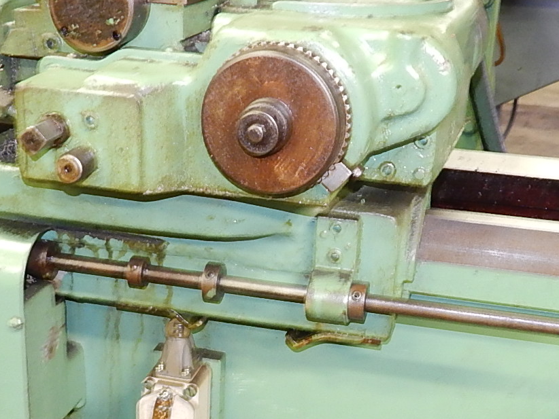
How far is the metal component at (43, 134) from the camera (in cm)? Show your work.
Edge pixels: (23, 148), (66, 121)
Real size: about 3.3 cm
Size in pixels = sqrt((66 - 23)^2 + (148 - 121)^2) = 51 px
Focal length: about 1030 px
Depth = focal length * real size / size in pixels = 1030 * 3.3 / 51 = 66.6 cm
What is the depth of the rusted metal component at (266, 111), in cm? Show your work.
Edge pixels: (275, 44), (274, 196)
Real size: about 9.4 cm
Size in pixels = sqrt((275 - 274)^2 + (196 - 44)^2) = 152 px
Depth = focal length * real size / size in pixels = 1030 * 9.4 / 152 = 63.7 cm
